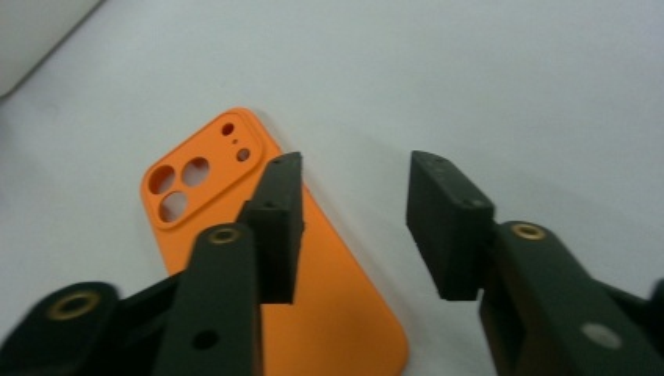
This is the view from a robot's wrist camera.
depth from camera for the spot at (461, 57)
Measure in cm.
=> 17.0
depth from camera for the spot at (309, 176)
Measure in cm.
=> 16.8
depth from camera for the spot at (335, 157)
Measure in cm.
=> 16.8
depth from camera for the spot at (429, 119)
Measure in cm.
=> 16.1
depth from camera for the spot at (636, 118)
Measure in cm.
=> 13.5
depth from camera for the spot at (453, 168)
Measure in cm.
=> 9.4
